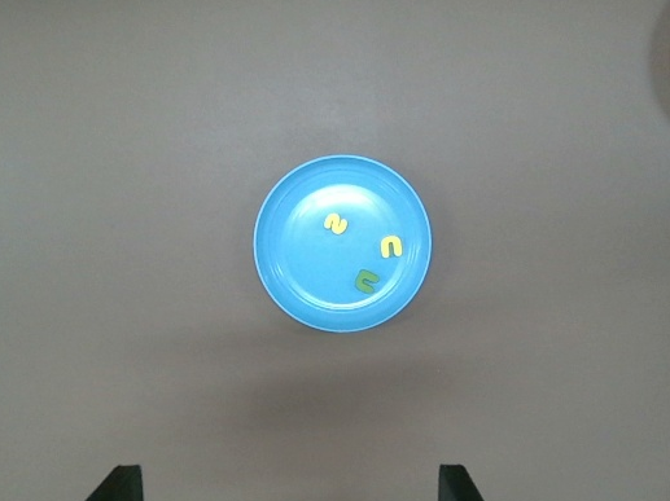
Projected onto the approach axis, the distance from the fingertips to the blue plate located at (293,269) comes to 41.9cm.
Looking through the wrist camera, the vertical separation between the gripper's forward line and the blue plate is 4.5cm up.
